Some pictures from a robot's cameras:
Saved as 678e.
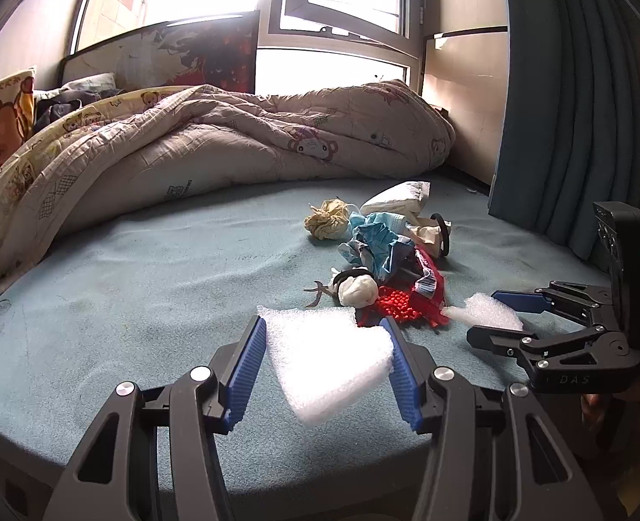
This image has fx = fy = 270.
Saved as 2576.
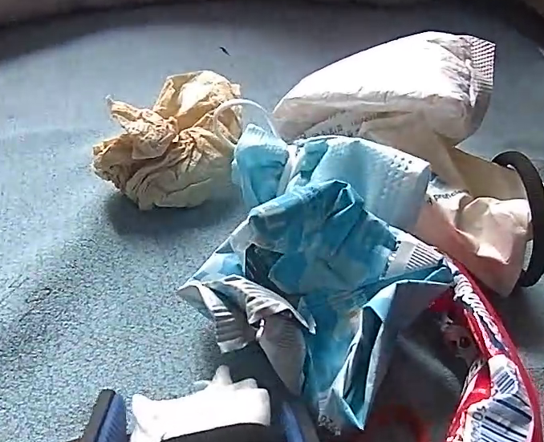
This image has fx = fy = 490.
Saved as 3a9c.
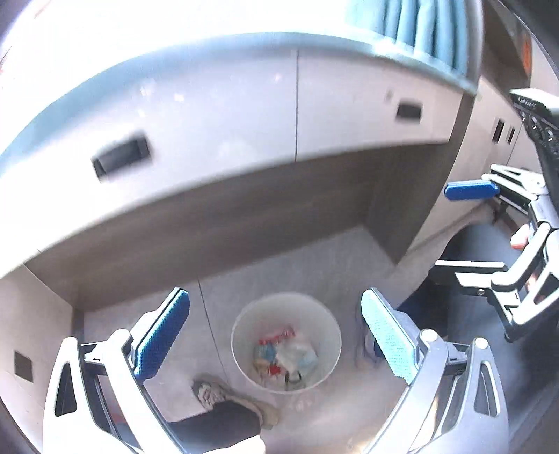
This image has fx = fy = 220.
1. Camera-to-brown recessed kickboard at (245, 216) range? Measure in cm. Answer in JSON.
{"value_cm": 66.4}
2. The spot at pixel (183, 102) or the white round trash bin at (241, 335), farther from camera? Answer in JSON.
{"value": "white round trash bin at (241, 335)"}
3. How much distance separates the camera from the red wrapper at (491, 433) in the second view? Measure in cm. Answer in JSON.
{"value_cm": 10.0}
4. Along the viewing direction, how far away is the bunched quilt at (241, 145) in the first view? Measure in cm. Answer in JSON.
{"value_cm": 44.8}
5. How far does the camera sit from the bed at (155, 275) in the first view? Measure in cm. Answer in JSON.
{"value_cm": 23.3}
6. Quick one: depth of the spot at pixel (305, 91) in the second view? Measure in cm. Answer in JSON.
{"value_cm": 19.2}
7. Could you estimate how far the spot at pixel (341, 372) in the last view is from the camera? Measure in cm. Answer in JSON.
{"value_cm": 57.1}
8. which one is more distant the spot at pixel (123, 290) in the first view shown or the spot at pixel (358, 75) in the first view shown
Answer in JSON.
{"value": "spot at pixel (358, 75) in the first view shown"}
